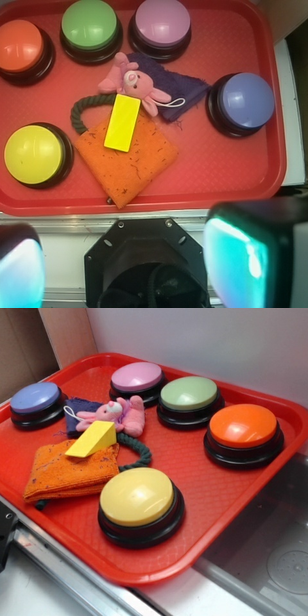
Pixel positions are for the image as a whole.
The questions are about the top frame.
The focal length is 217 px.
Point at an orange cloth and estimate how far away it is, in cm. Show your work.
Position in the image: (136, 163)
Edge pixels: (95, 177), (157, 126)
Span in pixels = sqrt((157 - 95)^2 + (177 - 126)^2) = 80 px
Real span ≈ 10.3 cm
Distance from the camera = focal length * real span / span in pixels = 217 * 10.3 / 80 = 27.9 cm
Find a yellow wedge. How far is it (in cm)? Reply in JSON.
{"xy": [123, 123], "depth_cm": 25.7}
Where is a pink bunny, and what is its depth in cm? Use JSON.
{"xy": [131, 81], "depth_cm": 24.9}
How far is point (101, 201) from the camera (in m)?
0.28
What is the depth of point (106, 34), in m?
0.27
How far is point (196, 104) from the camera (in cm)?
29.3
